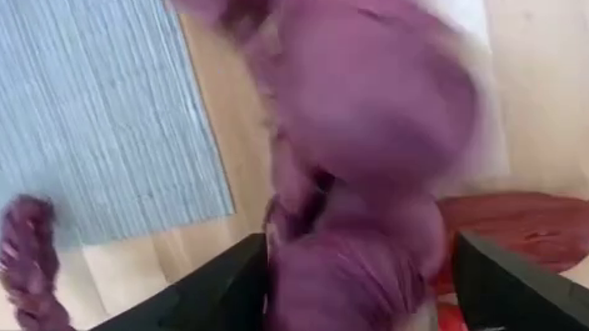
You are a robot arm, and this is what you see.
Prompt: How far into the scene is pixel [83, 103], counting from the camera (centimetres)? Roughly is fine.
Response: The depth is 21 cm.

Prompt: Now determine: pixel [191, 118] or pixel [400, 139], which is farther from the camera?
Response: Probably pixel [191, 118].

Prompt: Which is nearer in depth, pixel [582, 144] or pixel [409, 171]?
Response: Pixel [409, 171].

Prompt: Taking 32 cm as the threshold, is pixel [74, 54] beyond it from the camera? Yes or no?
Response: No

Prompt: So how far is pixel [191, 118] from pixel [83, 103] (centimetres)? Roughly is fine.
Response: About 6 cm, straight-line.

